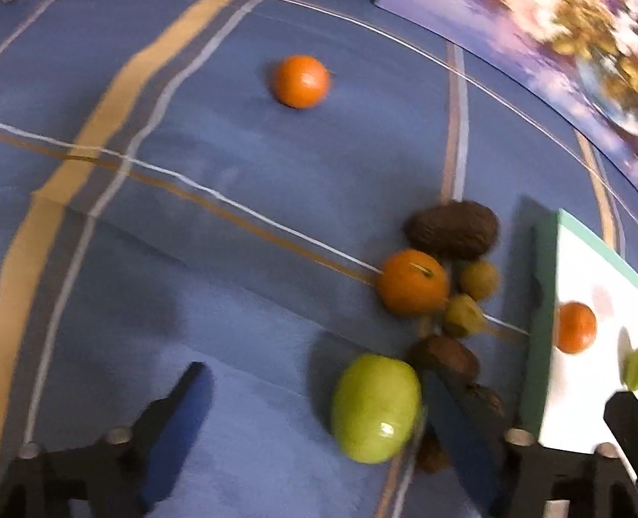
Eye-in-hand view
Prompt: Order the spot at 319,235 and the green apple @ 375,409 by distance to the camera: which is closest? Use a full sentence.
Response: For the spot at 319,235 versus the green apple @ 375,409, closer to the camera is the green apple @ 375,409.

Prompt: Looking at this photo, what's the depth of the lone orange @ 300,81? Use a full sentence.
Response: In this image, the depth of the lone orange @ 300,81 is roughly 0.185 m.

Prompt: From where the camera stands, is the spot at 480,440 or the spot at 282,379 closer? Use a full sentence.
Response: Between the spot at 480,440 and the spot at 282,379, the lens is nearest to the spot at 480,440.

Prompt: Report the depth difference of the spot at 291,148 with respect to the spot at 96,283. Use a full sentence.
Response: Measured from the camera, the spot at 291,148 sits behind the spot at 96,283 by 0.052 m.

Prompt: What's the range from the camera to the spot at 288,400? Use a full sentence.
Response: Along the camera's viewing axis, the spot at 288,400 is 0.150 m out.

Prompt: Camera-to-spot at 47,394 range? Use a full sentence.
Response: In camera coordinates, the spot at 47,394 has a depth of 0.118 m.

